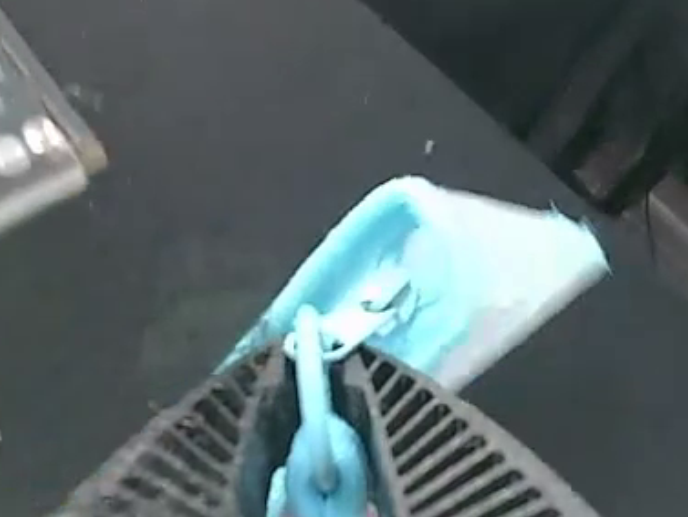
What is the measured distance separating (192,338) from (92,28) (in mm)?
189

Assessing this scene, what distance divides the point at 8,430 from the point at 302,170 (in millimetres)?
185

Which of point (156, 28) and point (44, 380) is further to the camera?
point (156, 28)

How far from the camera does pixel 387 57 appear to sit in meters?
0.49

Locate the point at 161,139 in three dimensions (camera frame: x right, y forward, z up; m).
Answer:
(-0.089, 0.411, 0.058)

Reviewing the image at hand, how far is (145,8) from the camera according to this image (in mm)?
459

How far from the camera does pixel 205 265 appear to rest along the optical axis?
0.38m

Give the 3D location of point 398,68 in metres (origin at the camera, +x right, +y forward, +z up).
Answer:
(0.033, 0.488, 0.113)

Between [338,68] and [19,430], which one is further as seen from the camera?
[338,68]

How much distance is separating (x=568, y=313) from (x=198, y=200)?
0.20 meters

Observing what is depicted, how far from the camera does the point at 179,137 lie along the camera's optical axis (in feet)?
1.36

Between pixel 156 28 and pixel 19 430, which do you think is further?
pixel 156 28

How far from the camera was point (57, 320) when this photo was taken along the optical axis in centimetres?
34.4

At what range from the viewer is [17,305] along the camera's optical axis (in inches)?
13.48

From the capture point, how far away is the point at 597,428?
0.38m

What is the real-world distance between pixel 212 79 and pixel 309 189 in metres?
0.08

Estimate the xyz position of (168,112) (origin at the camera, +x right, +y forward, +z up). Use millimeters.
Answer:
(-88, 422, 74)

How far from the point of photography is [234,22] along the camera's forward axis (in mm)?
473

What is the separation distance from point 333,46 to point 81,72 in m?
0.14

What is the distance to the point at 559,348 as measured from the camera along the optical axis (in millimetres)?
405

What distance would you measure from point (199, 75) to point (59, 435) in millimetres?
208
